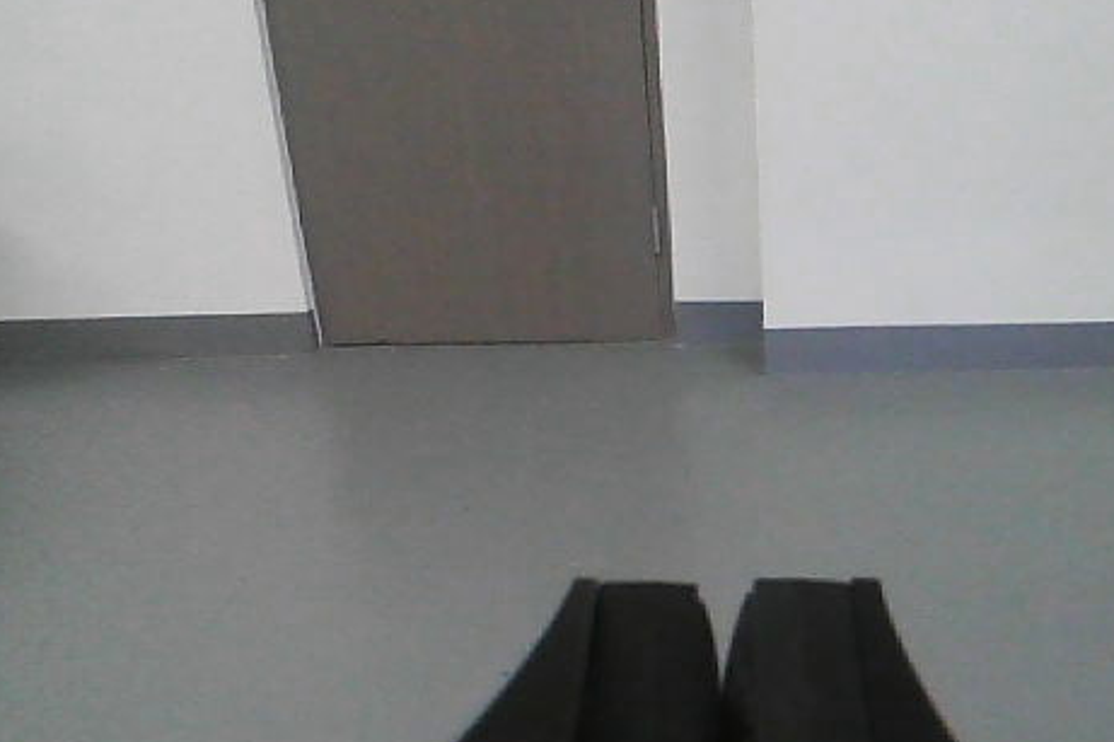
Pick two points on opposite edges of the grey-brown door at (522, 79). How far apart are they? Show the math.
Real size ~ 89.0 cm
Edges: (281, 94), (655, 72)
Size in the image = sqrt((655 - 281)**2 + (94 - 72)**2) = 375 px
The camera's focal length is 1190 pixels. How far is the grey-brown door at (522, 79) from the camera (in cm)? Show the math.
Depth = focal length * real size / size in the image = 1190 * 89.0 / 375 = 282.4 cm
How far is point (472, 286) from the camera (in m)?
2.989
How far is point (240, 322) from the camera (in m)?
3.042
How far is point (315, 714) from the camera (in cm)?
161.4
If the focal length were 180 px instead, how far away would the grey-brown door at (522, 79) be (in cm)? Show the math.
Depth = focal length * real size / size in the image = 180 * 89.0 / 375 = 42.7 cm
